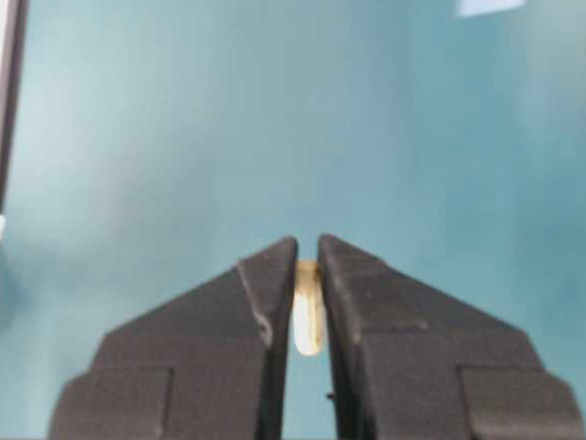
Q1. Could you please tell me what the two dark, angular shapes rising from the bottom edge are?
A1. They are the fingers of the gripper.

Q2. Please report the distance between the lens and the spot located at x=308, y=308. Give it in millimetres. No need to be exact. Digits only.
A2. 147

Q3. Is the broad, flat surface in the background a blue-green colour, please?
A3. Yes, the background surface is blue-green.

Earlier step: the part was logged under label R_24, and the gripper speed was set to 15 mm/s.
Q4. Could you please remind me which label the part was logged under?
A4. R_24

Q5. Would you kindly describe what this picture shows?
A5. Two dark gripper fingers reach in from the bottom around a small, pale, yellowish-white object, above a smooth teal surface with a dark strip at the left edge and a pale patch at the top right.

